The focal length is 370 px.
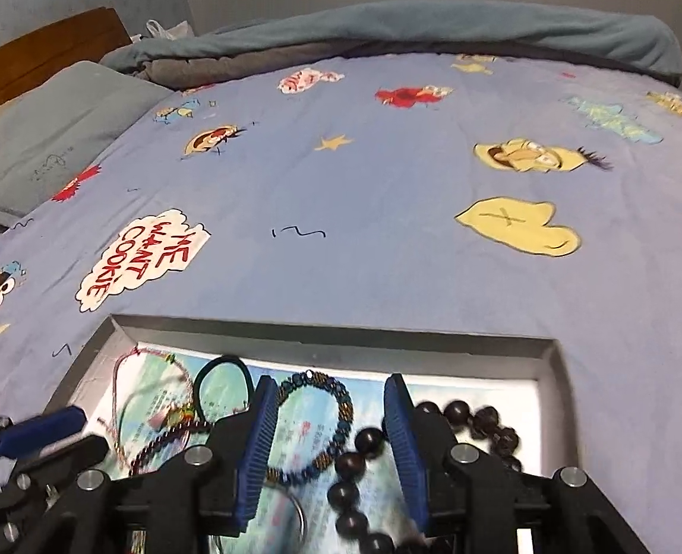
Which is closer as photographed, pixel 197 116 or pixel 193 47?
pixel 197 116

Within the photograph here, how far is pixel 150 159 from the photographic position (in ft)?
1.847

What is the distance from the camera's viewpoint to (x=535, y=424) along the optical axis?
0.481ft

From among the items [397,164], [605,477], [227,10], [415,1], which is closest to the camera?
[605,477]

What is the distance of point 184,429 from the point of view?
0.615 ft

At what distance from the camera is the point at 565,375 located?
0.132m

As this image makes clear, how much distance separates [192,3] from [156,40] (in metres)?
1.192

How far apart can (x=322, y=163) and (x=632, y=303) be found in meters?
0.340

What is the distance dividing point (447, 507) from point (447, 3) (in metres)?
1.082

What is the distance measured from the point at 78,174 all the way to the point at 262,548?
786 millimetres

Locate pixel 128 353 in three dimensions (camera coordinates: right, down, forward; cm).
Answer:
(-16.3, 5.7, 24.1)

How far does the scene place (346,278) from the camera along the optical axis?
25.7cm

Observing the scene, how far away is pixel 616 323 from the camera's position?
17.8cm

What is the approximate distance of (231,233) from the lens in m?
0.335

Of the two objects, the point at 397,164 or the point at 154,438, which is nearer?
the point at 154,438

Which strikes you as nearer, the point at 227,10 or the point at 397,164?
the point at 397,164

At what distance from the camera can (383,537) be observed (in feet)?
0.400

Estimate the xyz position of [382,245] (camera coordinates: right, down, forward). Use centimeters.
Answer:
(3.1, -2.4, 27.6)

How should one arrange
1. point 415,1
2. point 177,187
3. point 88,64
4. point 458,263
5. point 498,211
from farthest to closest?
point 88,64, point 415,1, point 177,187, point 498,211, point 458,263

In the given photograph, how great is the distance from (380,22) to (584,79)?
534mm

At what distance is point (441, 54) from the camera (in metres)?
0.796

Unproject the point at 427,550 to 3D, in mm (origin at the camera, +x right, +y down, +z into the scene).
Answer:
(37, 110, 114)

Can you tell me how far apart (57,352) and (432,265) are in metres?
0.336
